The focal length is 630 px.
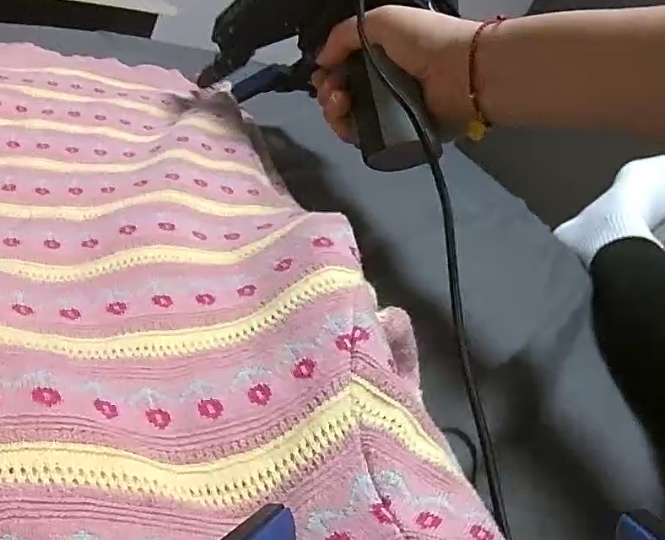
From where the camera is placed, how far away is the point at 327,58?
35.4 cm

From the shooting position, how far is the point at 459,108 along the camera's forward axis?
1.057ft

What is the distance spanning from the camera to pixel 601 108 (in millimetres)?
274

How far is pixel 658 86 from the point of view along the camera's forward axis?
0.816 feet

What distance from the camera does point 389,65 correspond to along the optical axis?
1.093ft

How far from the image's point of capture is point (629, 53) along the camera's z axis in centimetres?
25.5

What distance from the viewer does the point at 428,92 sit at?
1.084 feet

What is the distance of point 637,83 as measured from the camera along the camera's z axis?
0.26 m

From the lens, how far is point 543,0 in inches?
94.84
